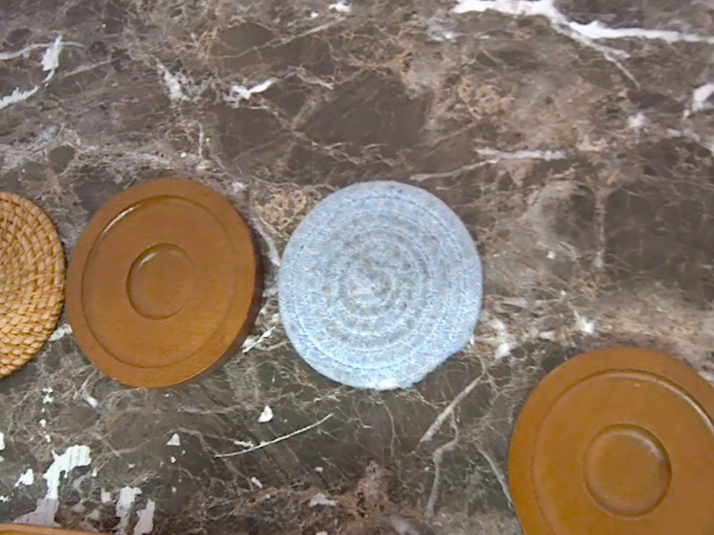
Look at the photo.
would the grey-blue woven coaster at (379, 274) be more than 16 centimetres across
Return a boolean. false
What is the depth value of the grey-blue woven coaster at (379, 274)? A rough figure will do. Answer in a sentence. The camera sees the grey-blue woven coaster at (379, 274) at a depth of 28 centimetres.
